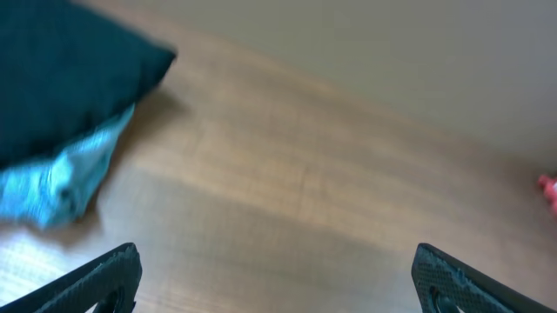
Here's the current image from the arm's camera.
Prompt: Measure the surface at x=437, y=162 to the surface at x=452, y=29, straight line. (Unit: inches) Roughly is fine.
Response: 10 inches

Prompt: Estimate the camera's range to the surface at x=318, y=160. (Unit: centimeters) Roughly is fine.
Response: 47 centimeters

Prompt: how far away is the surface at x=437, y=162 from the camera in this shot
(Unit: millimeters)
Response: 589 millimeters

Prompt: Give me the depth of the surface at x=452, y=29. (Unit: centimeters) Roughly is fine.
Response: 53 centimeters

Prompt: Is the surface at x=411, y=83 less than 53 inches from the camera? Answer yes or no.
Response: Yes

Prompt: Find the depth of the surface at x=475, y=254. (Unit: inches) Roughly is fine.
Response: 18 inches

